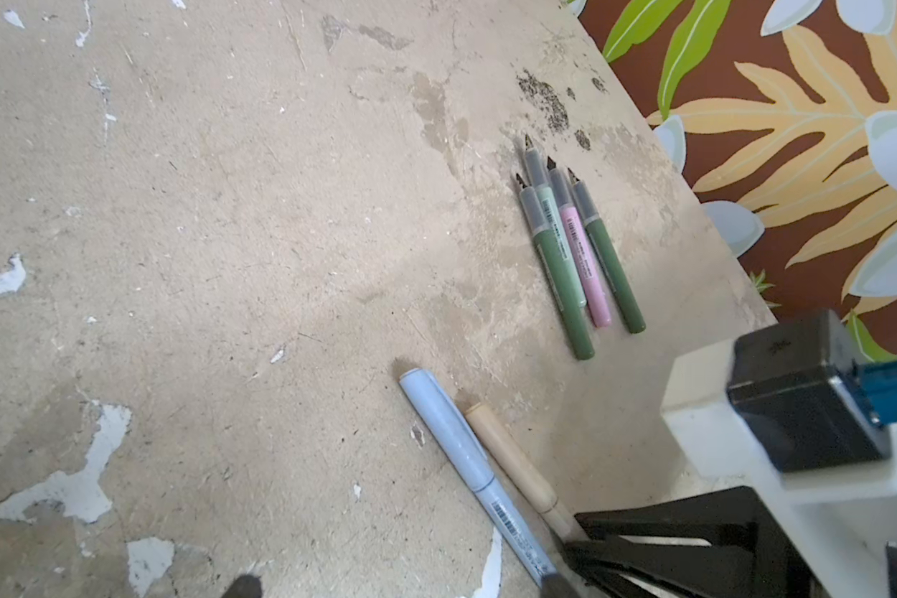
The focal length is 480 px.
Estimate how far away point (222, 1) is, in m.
0.249
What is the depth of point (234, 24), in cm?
24.6
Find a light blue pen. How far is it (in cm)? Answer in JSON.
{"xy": [430, 400], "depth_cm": 21.5}
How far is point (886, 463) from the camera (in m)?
0.121
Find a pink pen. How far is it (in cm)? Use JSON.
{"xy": [588, 268], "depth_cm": 32.1}
